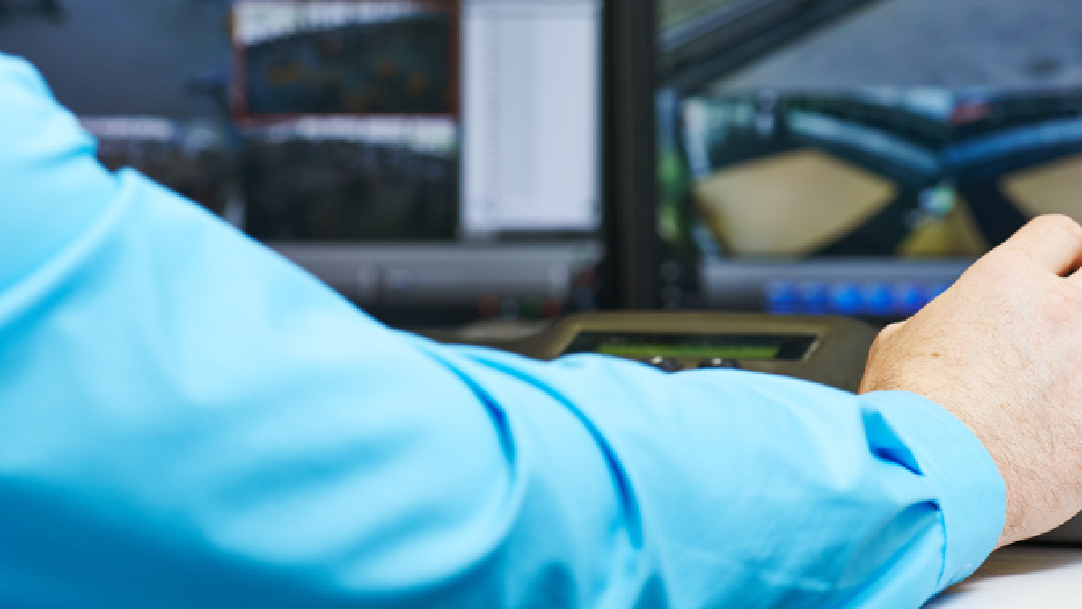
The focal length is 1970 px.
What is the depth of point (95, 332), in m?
0.47
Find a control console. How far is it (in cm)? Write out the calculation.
Position in the image: (718, 342)
Endpoints: (525, 342), (868, 350)
Apparent size = sqrt((868 - 525)**2 + (350 - 342)**2) = 343 px
Real size ~ 13.7 cm
Depth = focal length * real size / apparent size = 1970 * 13.7 / 343 = 78.7 cm
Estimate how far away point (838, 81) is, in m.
0.97
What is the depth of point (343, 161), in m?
0.97
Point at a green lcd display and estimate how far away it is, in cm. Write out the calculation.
Position in the image: (694, 347)
Endpoints: (570, 345), (810, 348)
Apparent size = sqrt((810 - 570)**2 + (348 - 345)**2) = 240 px
Real size ~ 9.5 cm
Depth = focal length * real size / apparent size = 1970 * 9.5 / 240 = 78.0 cm
